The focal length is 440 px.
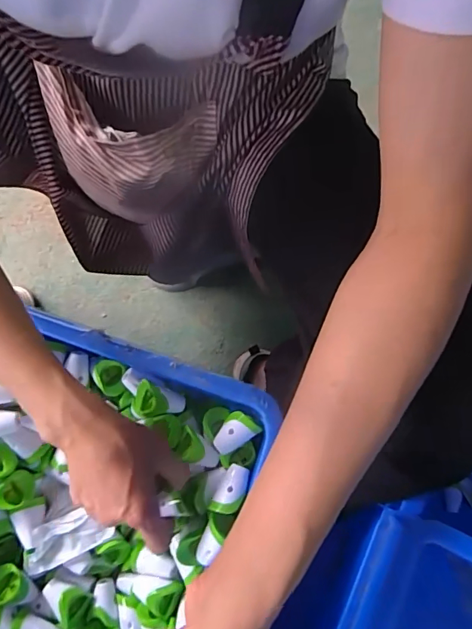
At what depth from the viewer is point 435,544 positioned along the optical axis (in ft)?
1.111

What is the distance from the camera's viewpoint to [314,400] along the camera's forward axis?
0.818 feet

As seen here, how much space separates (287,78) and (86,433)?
0.354 metres

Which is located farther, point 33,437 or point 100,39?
point 33,437

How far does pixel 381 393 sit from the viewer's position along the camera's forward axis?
0.232 m

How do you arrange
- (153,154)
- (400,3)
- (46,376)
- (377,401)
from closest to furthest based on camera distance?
(400,3), (377,401), (46,376), (153,154)

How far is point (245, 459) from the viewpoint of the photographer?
424 millimetres

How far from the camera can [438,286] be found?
0.229 m

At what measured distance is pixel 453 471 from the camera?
0.966 ft

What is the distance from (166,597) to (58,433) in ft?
0.717

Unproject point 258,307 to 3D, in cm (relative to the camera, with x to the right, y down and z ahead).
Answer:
(4.2, -1.2, 79.0)

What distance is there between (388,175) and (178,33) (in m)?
0.143

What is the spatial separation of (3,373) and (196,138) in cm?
27.0

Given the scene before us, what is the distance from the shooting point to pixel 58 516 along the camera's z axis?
43.2 centimetres

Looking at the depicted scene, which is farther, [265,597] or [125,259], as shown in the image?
[125,259]

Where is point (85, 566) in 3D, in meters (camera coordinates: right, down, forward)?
(-0.148, 0.248, 0.433)

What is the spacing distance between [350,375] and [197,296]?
1.904 feet

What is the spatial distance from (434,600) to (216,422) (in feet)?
0.756

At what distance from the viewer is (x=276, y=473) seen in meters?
0.247

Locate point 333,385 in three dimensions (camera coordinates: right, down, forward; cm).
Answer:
(5.5, 4.0, 24.2)

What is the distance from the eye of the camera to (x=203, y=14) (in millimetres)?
231

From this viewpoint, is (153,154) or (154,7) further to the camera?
(153,154)

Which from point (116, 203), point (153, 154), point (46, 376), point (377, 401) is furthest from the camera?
point (116, 203)
